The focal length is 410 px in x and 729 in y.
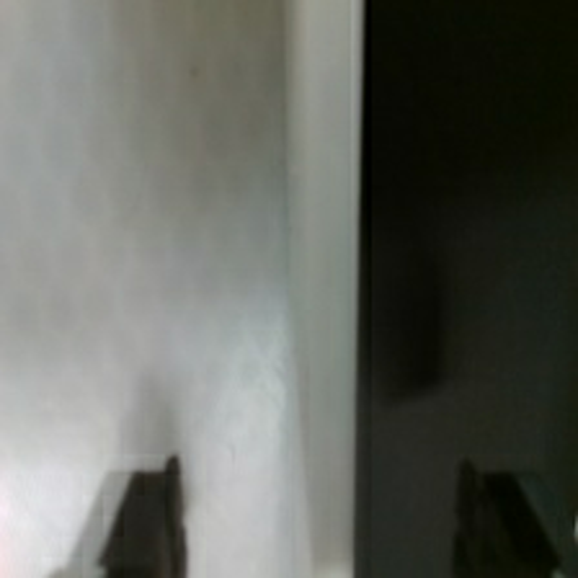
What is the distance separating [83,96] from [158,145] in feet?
0.068

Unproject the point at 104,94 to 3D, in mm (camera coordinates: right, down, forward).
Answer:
(-52, -30, 114)

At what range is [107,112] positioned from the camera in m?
0.115

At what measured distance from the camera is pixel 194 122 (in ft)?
0.387

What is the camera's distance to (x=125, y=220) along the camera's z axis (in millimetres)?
121

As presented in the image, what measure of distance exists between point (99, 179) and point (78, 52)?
0.020 m

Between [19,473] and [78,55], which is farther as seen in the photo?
[19,473]

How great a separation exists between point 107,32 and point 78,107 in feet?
0.047

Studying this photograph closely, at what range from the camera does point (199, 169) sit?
12.0 centimetres

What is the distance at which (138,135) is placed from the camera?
117 mm

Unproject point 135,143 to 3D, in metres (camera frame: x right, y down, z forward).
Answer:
(-0.045, -0.023, 0.117)

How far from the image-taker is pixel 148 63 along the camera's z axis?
4.47 inches

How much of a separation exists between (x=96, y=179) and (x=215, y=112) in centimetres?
3.6

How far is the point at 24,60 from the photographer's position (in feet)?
0.362

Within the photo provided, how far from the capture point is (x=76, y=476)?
13.4cm

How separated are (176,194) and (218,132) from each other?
0.053ft

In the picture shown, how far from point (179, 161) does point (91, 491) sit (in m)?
0.069

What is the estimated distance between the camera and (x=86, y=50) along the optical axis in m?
0.111

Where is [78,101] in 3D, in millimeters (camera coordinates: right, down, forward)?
(-59, -28, 114)
